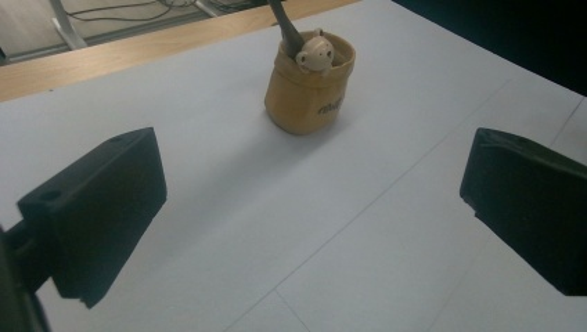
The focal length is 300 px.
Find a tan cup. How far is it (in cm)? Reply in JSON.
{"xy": [305, 96], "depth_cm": 27.8}
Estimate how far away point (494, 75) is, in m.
0.467
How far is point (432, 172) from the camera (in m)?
0.312
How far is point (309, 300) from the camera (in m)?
0.212
